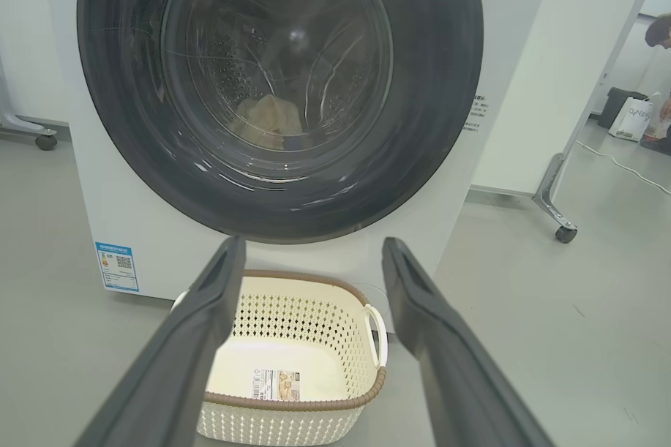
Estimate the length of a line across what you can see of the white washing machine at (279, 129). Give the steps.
True span ~ 55.7 cm
Edge pixels: (71, 129), (489, 129)
Span in pixels = 489 - 71 = 418 px
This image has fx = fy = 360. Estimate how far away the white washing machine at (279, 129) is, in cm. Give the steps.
Distance = focal length * true span / span in pixels = 360 * 55.7 / 418 = 48.0 cm
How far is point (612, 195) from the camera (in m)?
1.519
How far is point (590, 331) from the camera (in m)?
0.753
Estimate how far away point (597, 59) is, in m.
1.005
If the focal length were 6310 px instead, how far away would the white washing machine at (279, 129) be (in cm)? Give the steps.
Distance = focal length * true span / span in pixels = 6310 * 55.7 / 418 = 840.8 cm
